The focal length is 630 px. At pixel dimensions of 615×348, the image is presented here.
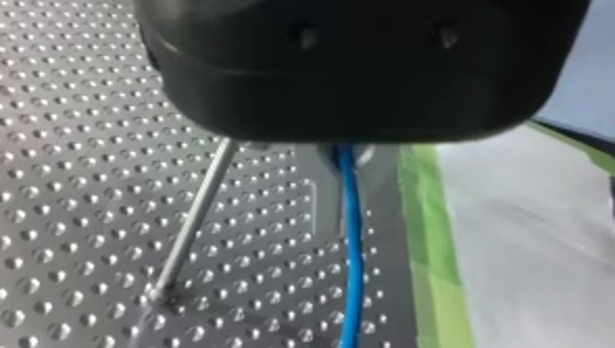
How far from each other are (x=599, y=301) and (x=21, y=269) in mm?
452

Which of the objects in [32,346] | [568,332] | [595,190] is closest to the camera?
[32,346]

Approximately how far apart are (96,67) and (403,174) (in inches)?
10.00

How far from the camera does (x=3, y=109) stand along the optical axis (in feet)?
1.224

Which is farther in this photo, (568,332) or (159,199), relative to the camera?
(568,332)

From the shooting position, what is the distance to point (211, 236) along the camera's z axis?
1.203 ft

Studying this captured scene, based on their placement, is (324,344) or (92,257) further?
(324,344)

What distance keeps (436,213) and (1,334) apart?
1.096ft

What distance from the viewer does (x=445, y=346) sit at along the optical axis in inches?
15.09

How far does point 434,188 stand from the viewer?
1.748ft

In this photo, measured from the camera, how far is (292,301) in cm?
35.6

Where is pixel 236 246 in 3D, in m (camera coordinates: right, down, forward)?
(-0.042, 0.043, 0.369)

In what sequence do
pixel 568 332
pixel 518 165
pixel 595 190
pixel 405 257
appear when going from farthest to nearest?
pixel 595 190 > pixel 518 165 > pixel 568 332 > pixel 405 257

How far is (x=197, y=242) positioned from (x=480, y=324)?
0.646 ft

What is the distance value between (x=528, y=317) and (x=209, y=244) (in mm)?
243

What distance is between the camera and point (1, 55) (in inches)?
16.24

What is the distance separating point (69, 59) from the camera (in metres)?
0.444

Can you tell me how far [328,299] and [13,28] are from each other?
11.40 inches

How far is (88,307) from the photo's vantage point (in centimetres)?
29.3

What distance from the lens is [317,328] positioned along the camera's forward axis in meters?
0.349

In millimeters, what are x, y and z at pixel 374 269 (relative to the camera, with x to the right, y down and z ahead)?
(43, 63, 412)

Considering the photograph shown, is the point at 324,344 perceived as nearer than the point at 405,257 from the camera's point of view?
Yes

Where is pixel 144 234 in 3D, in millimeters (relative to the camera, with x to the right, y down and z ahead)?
(-89, 33, 345)
